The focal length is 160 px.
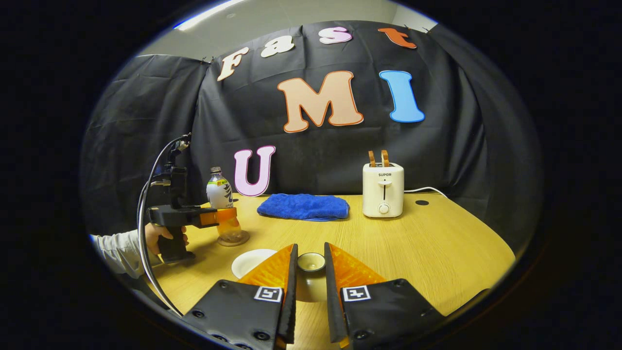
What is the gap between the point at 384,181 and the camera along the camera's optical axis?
393 millimetres

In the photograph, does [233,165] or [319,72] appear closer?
[319,72]

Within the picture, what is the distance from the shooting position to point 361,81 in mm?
563

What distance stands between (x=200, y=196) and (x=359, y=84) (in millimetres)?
1438

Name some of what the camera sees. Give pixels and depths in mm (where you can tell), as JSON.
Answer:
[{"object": "lid", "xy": [311, 262], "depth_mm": 121}, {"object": "white toaster", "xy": [383, 190], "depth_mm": 400}, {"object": "pale sleeve", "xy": [115, 245]}, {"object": "bottle", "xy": [219, 194], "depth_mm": 310}, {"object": "coaster", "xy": [242, 240], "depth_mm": 339}, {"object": "blue cloth", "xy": [303, 207], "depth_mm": 529}]

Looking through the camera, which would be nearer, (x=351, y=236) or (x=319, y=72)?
(x=351, y=236)

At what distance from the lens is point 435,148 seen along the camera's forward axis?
0.498 metres

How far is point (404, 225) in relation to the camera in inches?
13.98

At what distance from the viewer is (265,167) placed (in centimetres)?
81.9

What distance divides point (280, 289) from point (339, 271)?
0.153 ft

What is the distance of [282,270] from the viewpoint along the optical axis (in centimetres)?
9.3

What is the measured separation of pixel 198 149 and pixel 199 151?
0.055 ft

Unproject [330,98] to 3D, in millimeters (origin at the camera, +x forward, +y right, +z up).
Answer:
(630, 82, 430)

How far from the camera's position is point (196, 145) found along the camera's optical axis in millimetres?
998

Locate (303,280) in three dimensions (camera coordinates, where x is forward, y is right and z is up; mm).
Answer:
(100, -7, -92)

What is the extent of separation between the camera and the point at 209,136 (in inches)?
37.17

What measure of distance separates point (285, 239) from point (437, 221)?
16.77 inches

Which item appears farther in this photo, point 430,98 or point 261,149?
point 261,149
